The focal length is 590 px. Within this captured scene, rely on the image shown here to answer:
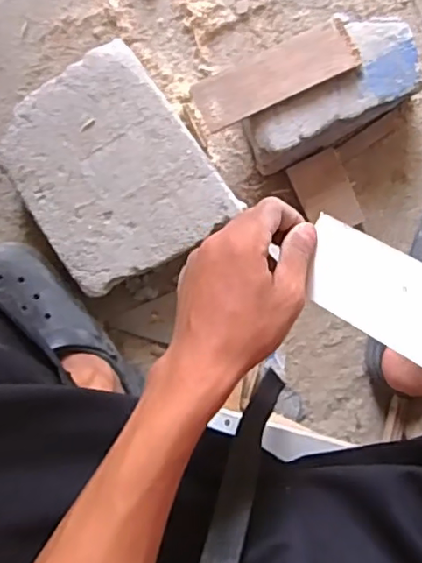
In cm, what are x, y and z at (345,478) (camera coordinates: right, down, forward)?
(9.6, 13.7, 43.5)

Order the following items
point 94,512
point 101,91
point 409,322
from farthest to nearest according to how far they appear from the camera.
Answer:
point 101,91
point 409,322
point 94,512

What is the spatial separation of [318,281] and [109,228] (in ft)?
1.064

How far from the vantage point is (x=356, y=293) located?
0.401 metres

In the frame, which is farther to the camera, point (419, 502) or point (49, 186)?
point (49, 186)

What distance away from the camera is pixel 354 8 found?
2.242 feet

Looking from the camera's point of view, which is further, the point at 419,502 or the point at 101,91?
the point at 101,91

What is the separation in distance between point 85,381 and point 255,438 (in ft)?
0.706

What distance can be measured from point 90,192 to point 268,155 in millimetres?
206

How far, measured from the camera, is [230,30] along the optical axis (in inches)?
27.59

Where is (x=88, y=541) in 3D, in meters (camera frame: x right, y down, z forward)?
(-0.064, 0.135, 0.338)

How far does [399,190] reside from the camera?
2.330 feet

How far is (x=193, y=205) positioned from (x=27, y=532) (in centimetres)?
37.8

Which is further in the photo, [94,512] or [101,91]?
[101,91]

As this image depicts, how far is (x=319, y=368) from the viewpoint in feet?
2.436

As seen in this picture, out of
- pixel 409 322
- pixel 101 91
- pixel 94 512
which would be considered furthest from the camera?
pixel 101 91

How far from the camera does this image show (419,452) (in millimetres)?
440

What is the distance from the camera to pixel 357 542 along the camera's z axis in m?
0.427

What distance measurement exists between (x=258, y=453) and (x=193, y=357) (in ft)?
0.467

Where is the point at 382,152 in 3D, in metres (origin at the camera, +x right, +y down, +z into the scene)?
(0.215, -0.162, 0.713)

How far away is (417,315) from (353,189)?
36.6cm

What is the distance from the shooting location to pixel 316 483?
0.452 m

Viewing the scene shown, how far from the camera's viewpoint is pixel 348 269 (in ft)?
1.325
